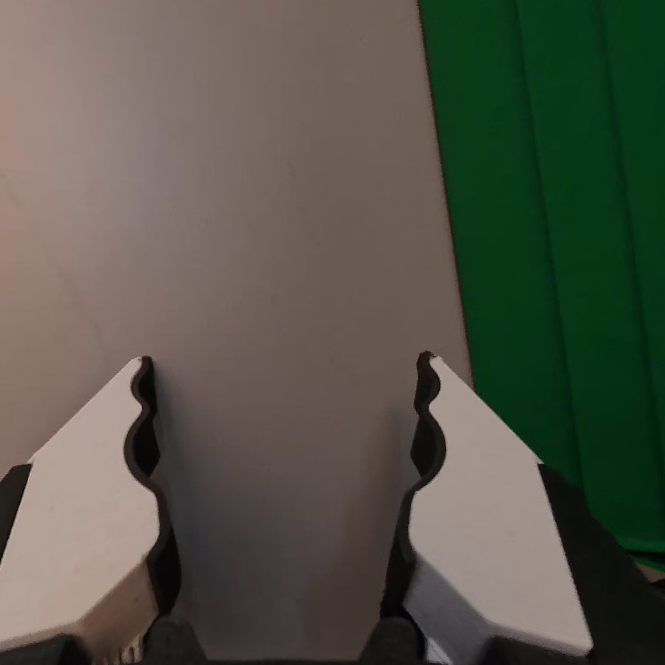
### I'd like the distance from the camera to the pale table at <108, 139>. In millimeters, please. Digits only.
143

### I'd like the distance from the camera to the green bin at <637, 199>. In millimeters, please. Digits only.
134

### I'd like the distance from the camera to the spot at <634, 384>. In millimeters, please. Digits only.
133

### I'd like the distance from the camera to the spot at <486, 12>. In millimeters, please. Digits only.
184

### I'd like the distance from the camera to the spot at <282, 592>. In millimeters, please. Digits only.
140

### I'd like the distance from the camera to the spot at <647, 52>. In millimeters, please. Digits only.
133

